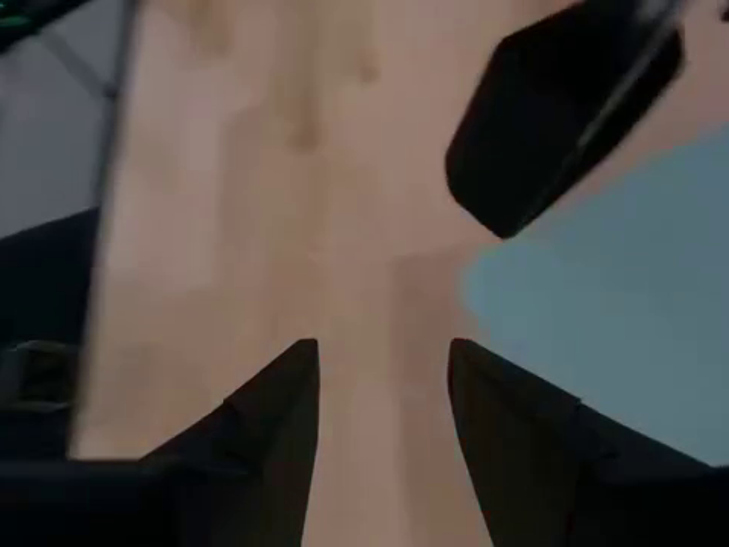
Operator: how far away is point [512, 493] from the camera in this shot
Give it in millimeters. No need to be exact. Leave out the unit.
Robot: 76
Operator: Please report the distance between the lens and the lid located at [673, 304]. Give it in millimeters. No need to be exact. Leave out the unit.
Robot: 221
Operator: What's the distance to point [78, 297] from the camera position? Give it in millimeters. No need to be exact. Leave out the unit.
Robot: 379
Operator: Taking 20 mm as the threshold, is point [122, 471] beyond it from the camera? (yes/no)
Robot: yes
